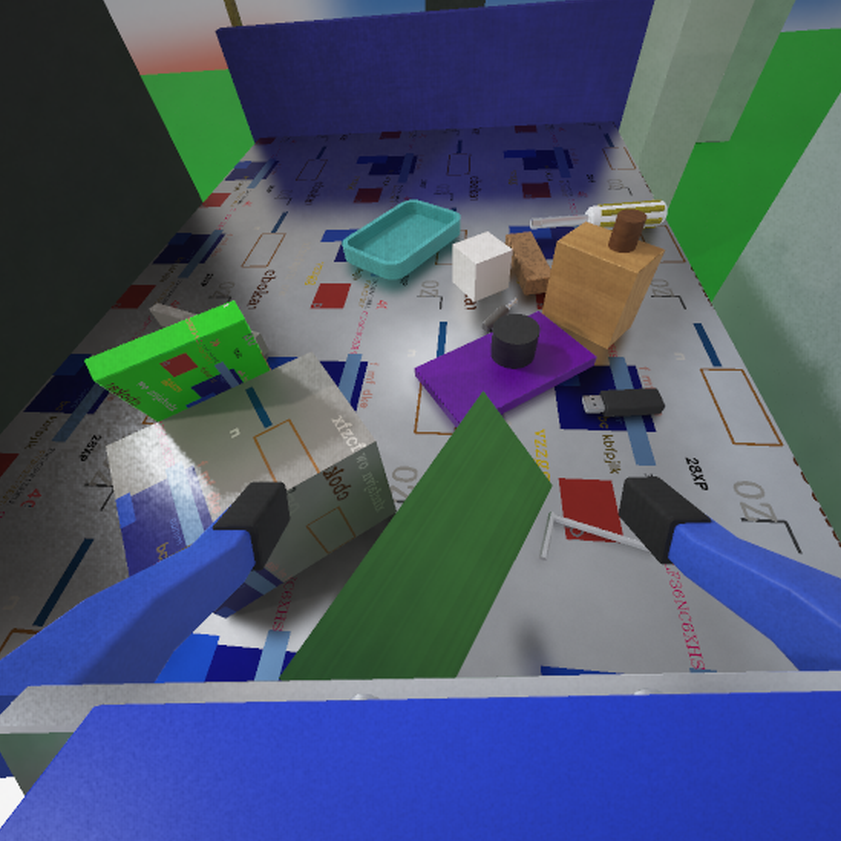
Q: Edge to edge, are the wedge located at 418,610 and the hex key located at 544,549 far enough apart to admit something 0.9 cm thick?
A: No
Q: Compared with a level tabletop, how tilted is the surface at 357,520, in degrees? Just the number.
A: 90
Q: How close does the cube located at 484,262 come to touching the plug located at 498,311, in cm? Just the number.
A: 2.1
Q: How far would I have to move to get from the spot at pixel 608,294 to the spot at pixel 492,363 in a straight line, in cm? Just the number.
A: 9.4
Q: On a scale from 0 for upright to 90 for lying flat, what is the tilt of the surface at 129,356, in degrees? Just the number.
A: 68
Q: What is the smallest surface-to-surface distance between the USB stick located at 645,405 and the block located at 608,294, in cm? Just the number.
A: 4.9
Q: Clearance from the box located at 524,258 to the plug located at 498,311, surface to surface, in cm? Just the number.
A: 1.5
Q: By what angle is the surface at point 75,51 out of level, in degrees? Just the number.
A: 90
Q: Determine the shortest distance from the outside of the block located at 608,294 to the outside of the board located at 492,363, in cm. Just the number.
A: 0.6
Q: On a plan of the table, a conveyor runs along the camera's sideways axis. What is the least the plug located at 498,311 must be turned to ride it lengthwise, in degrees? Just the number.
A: 48
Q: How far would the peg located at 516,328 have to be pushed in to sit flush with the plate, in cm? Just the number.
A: 2.4
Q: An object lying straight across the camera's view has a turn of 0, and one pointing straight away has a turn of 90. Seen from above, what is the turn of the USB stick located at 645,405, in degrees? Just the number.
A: 0
